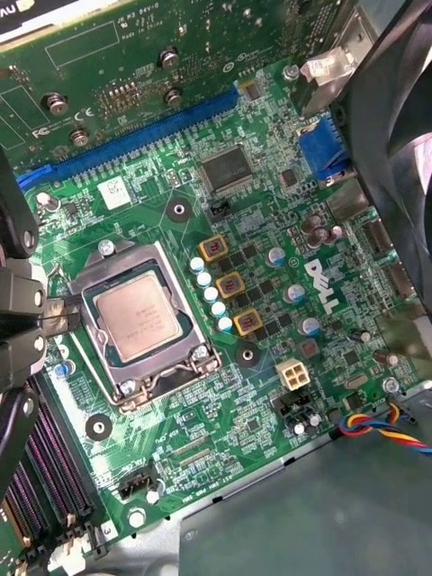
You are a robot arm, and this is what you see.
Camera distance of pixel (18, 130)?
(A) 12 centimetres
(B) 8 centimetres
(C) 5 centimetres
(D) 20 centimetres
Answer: A
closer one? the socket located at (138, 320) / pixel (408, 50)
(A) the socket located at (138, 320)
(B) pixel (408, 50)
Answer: B
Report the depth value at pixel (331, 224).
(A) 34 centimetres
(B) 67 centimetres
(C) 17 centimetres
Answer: C
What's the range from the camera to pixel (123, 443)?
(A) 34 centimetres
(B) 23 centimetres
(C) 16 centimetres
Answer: C
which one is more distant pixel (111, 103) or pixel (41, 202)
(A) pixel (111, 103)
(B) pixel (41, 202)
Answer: B
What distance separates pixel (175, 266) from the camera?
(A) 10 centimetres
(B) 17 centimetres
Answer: B
